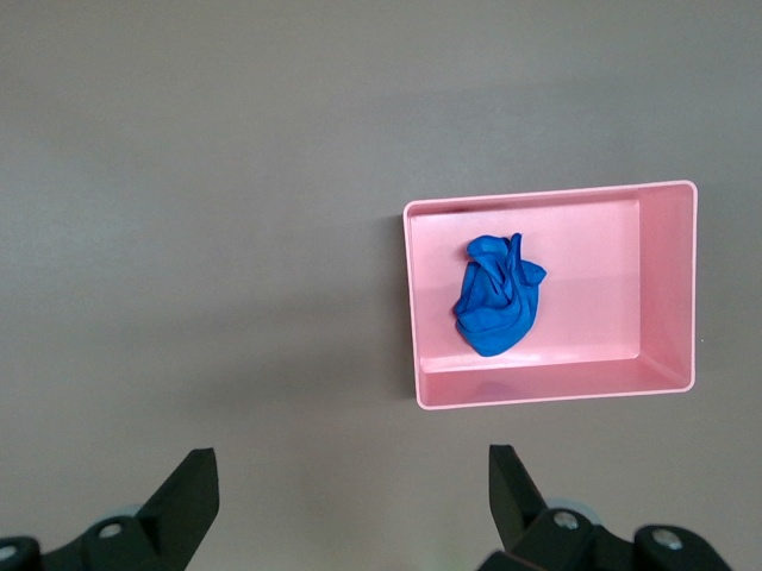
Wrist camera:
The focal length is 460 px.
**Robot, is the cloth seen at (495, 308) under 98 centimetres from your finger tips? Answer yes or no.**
Yes

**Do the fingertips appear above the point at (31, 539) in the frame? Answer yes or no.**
Yes

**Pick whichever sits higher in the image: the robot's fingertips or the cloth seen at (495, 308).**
The cloth seen at (495, 308)

